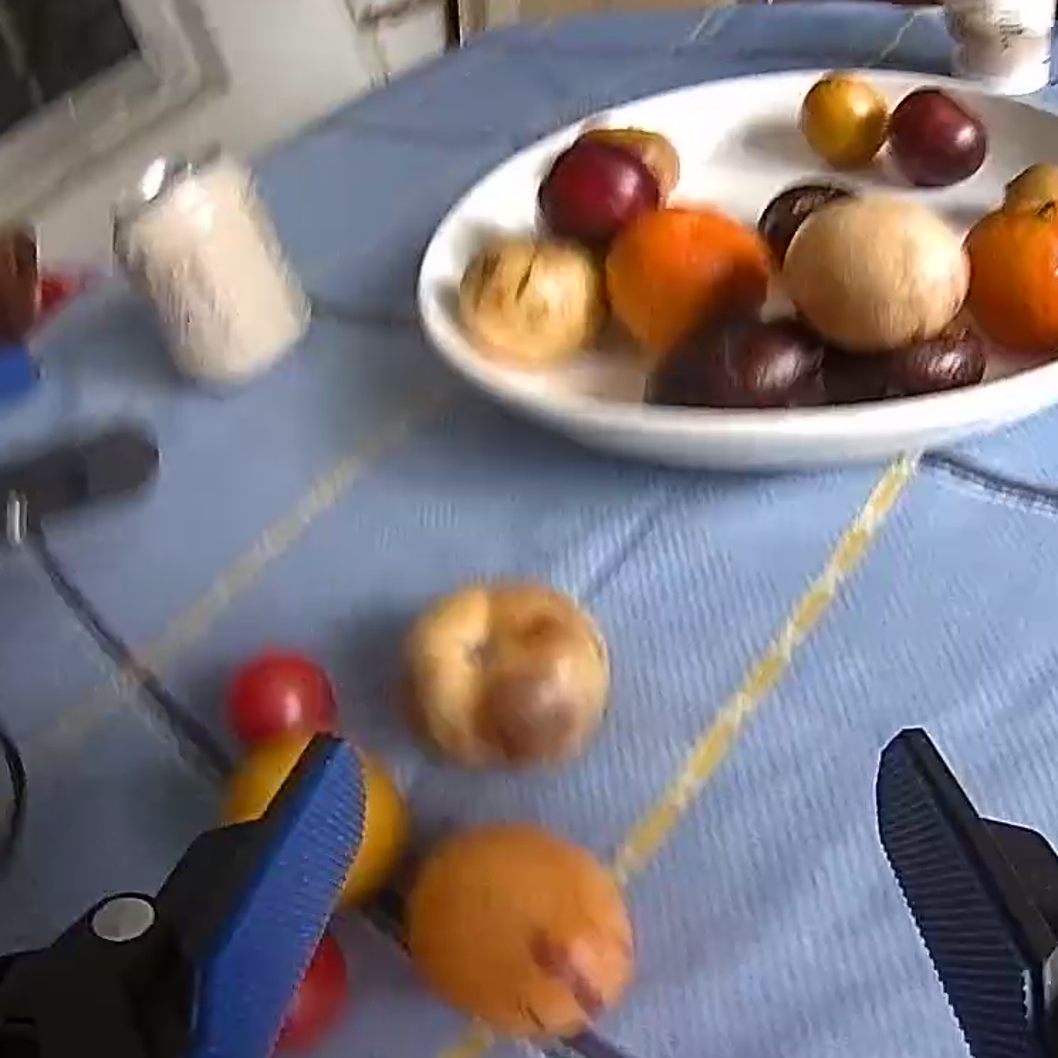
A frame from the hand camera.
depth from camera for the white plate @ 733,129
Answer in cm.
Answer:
Close to 36.1 cm.
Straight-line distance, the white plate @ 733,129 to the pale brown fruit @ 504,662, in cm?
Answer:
Close to 28.6 cm.
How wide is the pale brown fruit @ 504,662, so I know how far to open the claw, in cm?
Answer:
Maybe 4.2 cm.
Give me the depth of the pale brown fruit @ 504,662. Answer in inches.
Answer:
I'd say 6.7 in.
